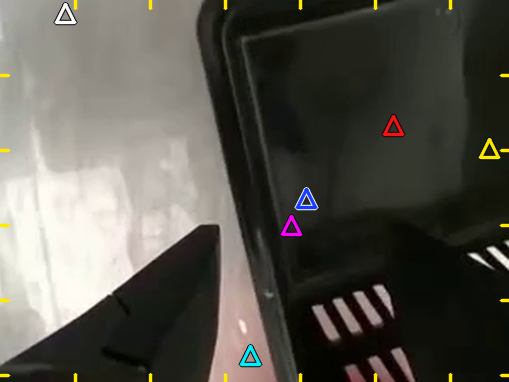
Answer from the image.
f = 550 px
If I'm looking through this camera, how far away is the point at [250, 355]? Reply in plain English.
Its depth is about 18.5 centimeters.

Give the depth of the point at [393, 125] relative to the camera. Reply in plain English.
It's roughly 16.1 centimeters from the lens.

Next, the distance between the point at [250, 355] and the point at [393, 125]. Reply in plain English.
roughly 8.8 centimeters

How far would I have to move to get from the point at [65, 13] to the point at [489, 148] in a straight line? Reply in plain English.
approx 13.0 centimeters

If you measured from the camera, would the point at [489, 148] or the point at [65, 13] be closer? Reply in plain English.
Looks like the point at [65, 13].

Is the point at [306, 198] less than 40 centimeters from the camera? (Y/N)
Y

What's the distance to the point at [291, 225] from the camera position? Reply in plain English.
The point at [291, 225] sits about 16.4 centimeters away.

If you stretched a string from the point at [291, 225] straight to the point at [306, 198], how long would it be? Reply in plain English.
Close to 0.9 centimeters.

